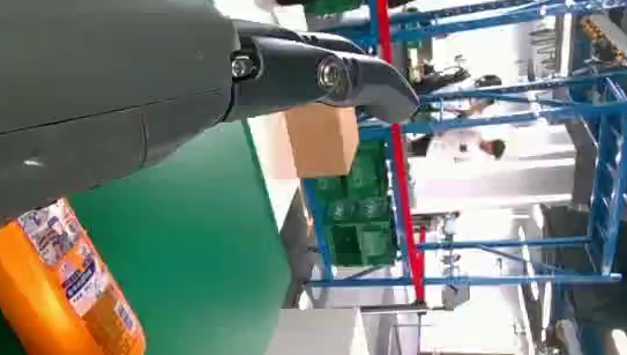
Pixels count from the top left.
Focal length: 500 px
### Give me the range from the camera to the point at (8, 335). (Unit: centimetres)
34.7 cm.

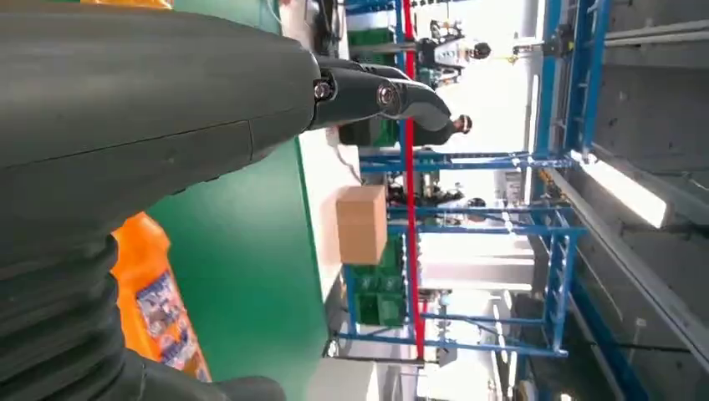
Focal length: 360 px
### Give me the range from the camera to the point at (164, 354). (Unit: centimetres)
32.4 cm.

